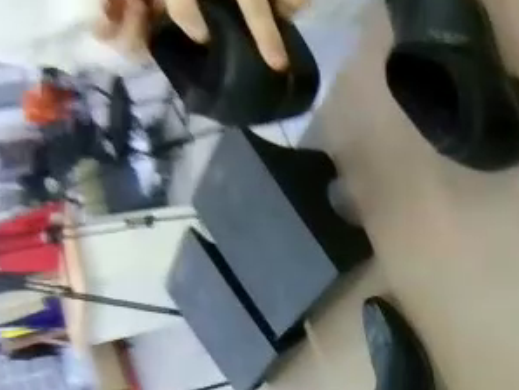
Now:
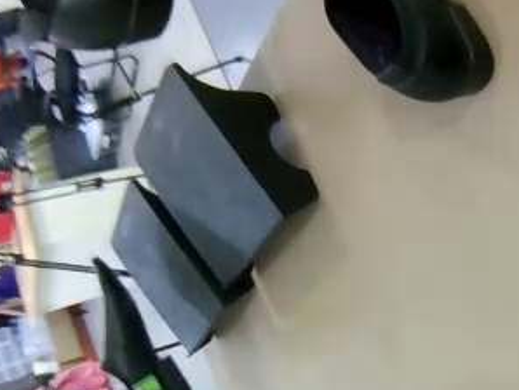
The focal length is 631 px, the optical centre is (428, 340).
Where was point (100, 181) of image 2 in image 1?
[150, 219]
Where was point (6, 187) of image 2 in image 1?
[55, 218]
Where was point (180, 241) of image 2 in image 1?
[235, 288]
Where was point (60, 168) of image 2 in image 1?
[110, 202]
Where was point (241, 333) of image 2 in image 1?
[291, 380]
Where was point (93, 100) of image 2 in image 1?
[146, 138]
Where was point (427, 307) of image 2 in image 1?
[476, 366]
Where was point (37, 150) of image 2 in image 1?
[87, 183]
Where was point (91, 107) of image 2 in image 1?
[144, 144]
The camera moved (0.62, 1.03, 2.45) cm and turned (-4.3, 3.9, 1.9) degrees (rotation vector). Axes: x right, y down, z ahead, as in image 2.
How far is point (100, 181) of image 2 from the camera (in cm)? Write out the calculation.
Same point in image 1: (150, 219)
Lens distortion: too large to triangulate
Estimated depth ≈ 329.3 cm
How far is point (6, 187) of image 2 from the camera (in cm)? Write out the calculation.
Same point in image 1: (55, 218)
Lens distortion: too large to triangulate
Estimated depth ≈ 336.9 cm
